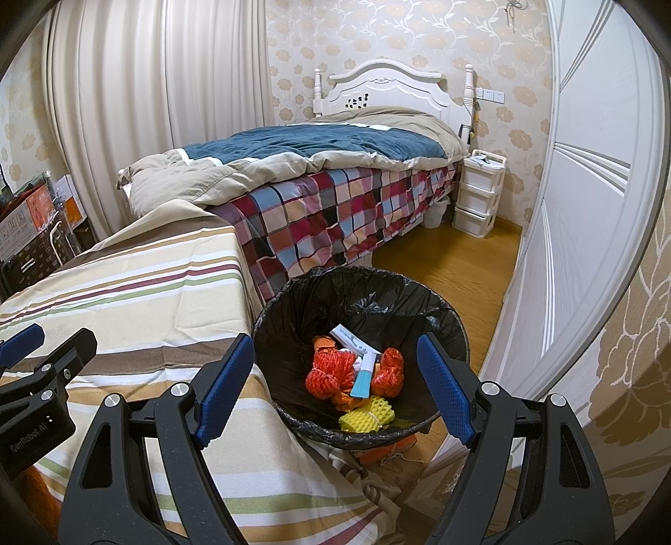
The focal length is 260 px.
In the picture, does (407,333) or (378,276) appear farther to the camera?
(378,276)

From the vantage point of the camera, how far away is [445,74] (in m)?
1.422

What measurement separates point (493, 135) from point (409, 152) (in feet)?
3.520

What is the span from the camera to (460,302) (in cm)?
113.7

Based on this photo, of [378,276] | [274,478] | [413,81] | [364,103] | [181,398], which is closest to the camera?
[181,398]

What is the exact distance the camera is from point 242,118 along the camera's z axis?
1964 millimetres

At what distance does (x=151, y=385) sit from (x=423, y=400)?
29.4cm

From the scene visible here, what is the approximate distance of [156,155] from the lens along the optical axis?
3.067 ft

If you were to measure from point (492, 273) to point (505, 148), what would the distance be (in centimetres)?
98.7

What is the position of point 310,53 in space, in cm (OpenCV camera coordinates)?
(-26.9, -221.6, 194.4)

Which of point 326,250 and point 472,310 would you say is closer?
point 326,250

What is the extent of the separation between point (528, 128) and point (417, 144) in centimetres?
108.2

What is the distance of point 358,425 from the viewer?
286 mm

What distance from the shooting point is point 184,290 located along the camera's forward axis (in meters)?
0.263

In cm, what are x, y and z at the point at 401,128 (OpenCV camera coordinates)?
(41.9, -91.8, 144.9)

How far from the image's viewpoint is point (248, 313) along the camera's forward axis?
26.8cm

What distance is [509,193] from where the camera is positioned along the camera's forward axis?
5.242ft

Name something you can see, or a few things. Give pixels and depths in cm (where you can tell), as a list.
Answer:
- yellow foam net (369, 412)
- trash bin (289, 302): 37.5 cm
